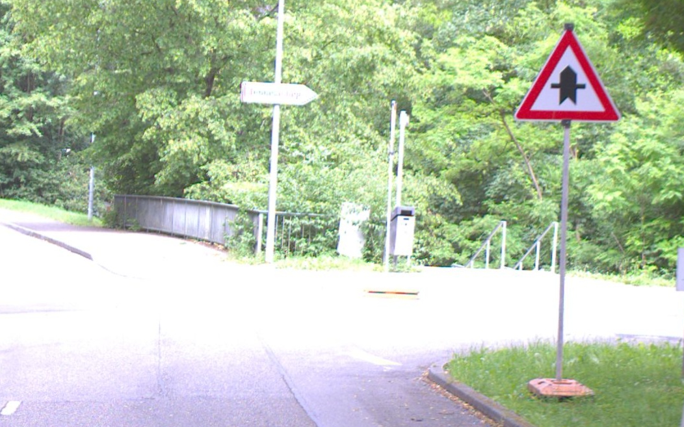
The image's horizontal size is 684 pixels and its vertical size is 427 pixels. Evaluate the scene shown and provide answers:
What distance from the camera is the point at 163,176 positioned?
62552 millimetres

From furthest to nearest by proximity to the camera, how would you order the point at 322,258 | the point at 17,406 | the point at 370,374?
1. the point at 322,258
2. the point at 370,374
3. the point at 17,406

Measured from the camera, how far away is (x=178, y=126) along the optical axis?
5679 centimetres

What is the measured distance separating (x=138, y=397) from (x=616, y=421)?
3992mm

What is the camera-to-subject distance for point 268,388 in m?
18.7

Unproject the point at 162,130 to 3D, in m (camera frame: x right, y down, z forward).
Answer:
(-4.55, -2.10, 56.59)

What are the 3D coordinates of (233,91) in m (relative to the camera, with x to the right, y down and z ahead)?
(-2.77, -3.11, 57.05)

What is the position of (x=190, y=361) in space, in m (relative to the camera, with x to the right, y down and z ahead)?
(-1.46, 1.43, 21.48)

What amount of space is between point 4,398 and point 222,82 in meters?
45.7

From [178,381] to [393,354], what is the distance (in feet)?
14.3

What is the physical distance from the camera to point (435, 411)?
17.1 m

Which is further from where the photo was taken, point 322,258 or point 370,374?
point 322,258

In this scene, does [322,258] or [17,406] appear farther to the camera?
[322,258]

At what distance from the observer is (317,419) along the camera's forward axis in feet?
53.4

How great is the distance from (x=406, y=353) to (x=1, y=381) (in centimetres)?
646

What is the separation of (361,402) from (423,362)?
478 cm

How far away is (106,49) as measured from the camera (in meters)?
59.4

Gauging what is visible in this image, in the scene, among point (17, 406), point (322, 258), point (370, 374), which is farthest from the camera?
point (322, 258)

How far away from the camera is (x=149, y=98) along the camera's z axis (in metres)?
59.5

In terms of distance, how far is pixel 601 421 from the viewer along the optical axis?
16001mm

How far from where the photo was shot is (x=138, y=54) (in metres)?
62.0

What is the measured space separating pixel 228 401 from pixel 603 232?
34379 millimetres
